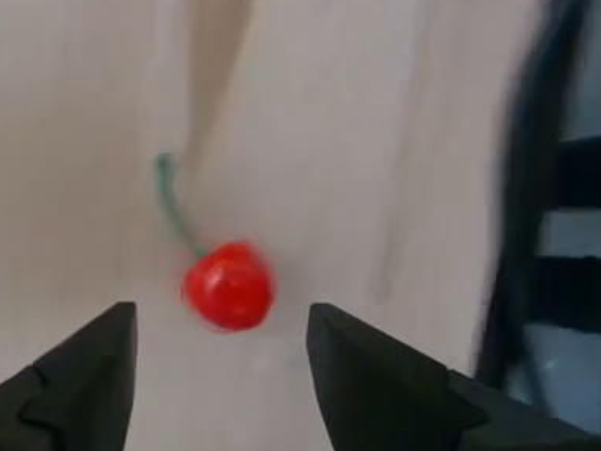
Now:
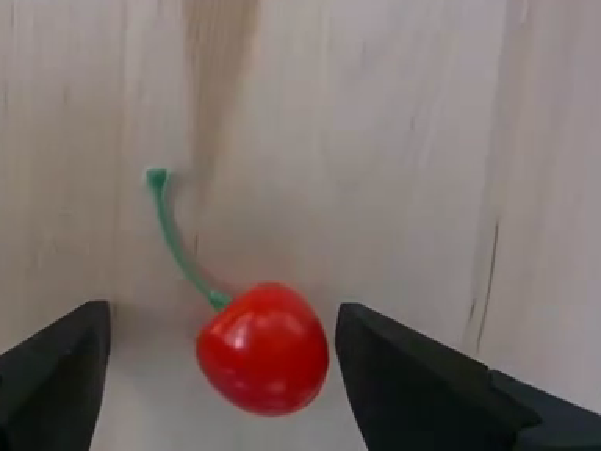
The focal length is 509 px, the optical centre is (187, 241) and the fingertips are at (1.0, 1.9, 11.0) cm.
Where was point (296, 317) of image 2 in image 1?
[256, 265]
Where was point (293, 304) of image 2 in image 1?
[254, 256]
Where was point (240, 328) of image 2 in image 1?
[215, 272]
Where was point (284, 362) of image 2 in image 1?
[244, 296]
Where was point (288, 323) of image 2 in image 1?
[250, 270]
